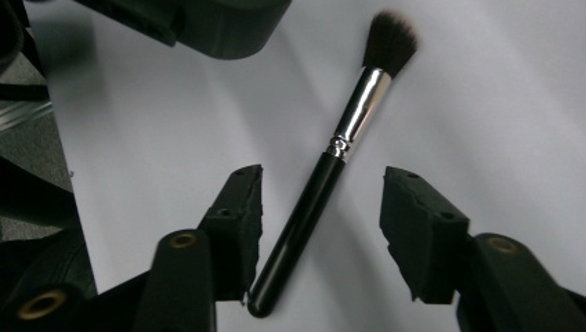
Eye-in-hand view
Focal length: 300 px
- How wide is the silver ferrule from the gripper's point of view?
- 13mm.
- Okay, and how long is the silver ferrule?
[A] 92mm
[B] 49mm
- [B]
- For this image, determine the depth of the makeup brush.
[A] 150mm
[B] 101mm
- [A]
